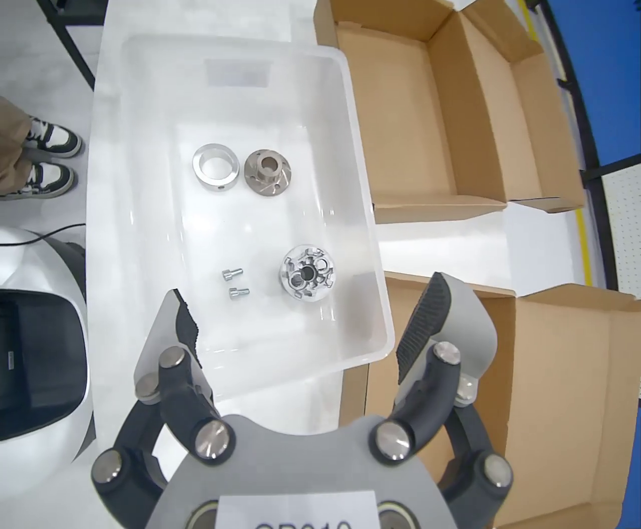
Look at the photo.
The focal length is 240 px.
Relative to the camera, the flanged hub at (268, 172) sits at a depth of 10.9 inches.
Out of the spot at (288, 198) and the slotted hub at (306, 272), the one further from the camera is the spot at (288, 198).
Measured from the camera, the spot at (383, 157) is 13.6 inches away.
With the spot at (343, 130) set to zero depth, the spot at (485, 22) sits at 4.9 inches.
